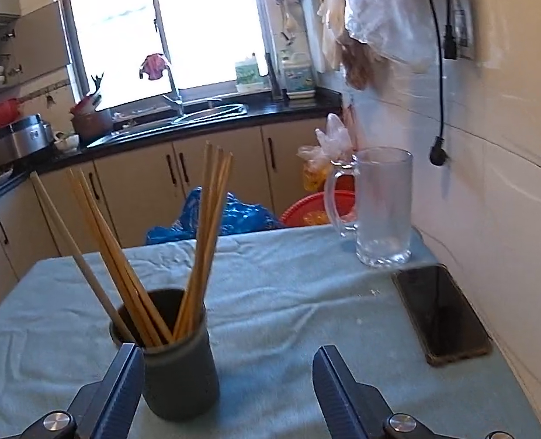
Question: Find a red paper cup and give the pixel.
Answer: I can't spot any red paper cup.

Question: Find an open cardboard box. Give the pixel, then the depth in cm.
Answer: This photo doesn't show any open cardboard box.

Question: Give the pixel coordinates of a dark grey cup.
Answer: [181, 375]

